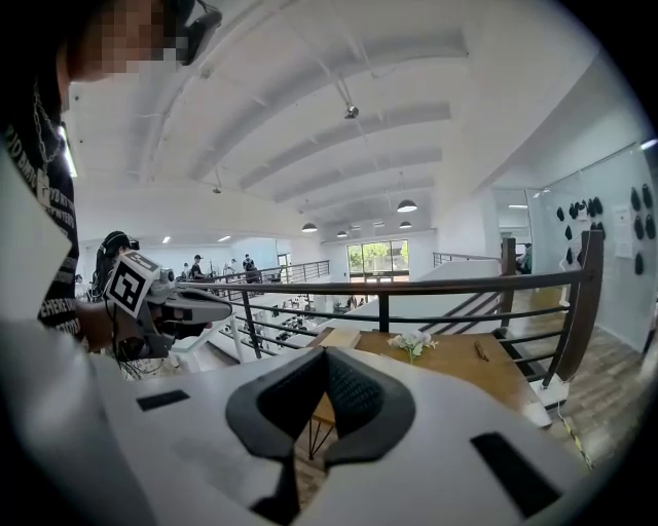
Operator: Point (427, 138) is how far from the camera?
A) 8.7 feet
B) 17.9 feet
C) 12.4 feet
Robot: A) 8.7 feet
Operator: Point (346, 179) is how far from the camera?
A) 30.1 feet
B) 14.0 feet
C) 64.4 feet
Robot: B) 14.0 feet
Operator: Point (414, 205) is how far from the camera?
A) 11.4 feet
B) 18.2 feet
C) 29.0 feet
D) 7.2 feet
Robot: A) 11.4 feet
Operator: Point (339, 135) is how far from the camera?
A) 8.8 feet
B) 41.0 feet
C) 19.0 feet
D) 4.1 feet
Robot: A) 8.8 feet
